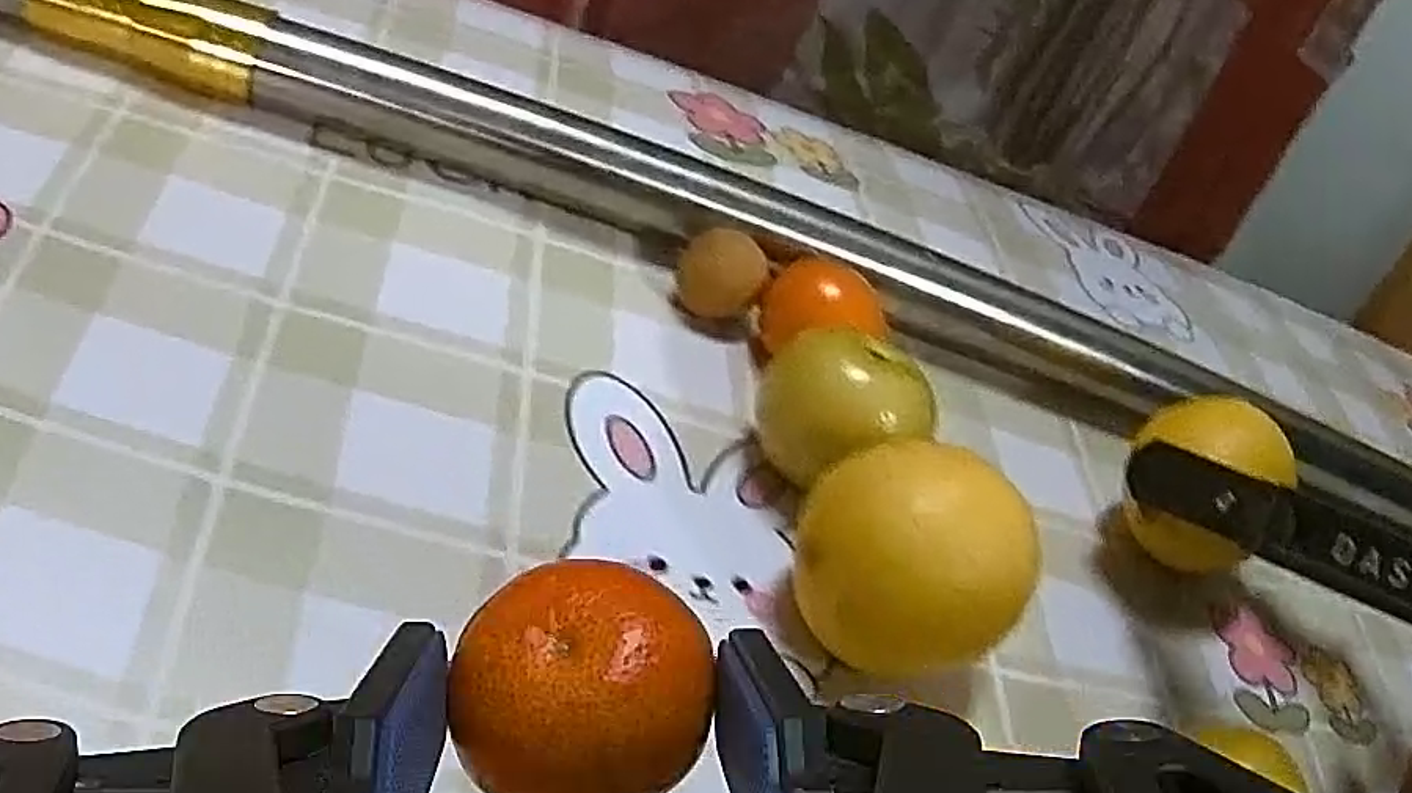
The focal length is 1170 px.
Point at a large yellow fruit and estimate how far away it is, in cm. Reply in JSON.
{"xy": [914, 570], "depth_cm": 23.9}
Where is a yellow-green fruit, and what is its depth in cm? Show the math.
Location: (836, 393)
Edges: (755, 430), (916, 363)
Apparent size = √((916 − 755)² + (430 − 363)²) = 174 px
Actual size ≈ 4.5 cm
Distance = focal length × actual size / apparent size = 1170 × 4.5 / 174 = 30.3 cm
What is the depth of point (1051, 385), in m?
0.393
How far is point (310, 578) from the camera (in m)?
0.234
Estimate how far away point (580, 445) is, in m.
0.292
